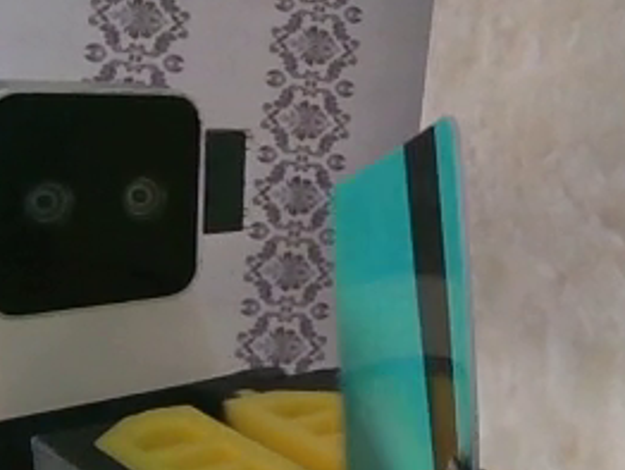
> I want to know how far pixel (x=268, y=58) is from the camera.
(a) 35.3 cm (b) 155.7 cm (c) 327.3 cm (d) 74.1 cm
(d) 74.1 cm
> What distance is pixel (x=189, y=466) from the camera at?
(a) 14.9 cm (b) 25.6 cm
(a) 14.9 cm
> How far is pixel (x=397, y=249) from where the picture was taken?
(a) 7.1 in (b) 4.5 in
(b) 4.5 in
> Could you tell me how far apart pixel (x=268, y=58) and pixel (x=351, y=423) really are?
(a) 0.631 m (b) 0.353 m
(a) 0.631 m
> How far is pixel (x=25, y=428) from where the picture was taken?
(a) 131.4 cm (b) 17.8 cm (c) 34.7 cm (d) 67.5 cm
(b) 17.8 cm
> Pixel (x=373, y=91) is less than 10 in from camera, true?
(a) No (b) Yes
(a) No
